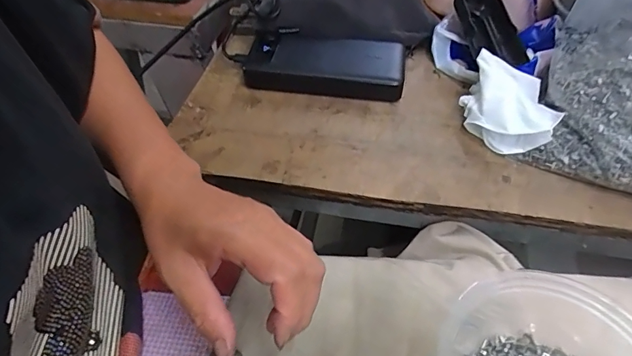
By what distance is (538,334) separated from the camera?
11.27 inches

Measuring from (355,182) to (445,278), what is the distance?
10.0cm

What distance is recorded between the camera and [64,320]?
23.3cm

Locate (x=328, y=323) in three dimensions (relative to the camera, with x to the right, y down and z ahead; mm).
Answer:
(9, 100, 293)

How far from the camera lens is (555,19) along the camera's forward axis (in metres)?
0.415

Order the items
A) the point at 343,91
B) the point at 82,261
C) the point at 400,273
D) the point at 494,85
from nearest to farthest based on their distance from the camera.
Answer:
the point at 82,261
the point at 400,273
the point at 494,85
the point at 343,91

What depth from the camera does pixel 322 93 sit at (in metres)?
0.421

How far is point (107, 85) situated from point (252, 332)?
0.681ft

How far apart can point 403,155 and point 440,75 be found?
0.129 m

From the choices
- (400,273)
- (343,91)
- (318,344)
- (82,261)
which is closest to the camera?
(82,261)

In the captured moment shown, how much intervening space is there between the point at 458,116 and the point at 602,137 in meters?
0.117

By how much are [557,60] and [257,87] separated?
280mm

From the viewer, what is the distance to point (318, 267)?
23.0 cm

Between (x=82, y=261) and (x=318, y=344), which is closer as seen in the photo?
(x=82, y=261)

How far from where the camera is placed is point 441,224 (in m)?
0.375

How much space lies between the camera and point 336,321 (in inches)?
11.55

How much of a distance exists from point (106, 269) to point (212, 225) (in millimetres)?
92

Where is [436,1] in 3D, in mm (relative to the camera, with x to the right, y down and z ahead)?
(147, -216, 524)

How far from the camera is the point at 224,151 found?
372 millimetres

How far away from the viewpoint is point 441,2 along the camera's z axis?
1.689 feet

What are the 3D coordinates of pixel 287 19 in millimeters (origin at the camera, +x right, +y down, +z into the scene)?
(-30, -167, 452)

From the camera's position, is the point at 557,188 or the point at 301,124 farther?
the point at 301,124

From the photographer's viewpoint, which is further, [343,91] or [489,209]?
[343,91]
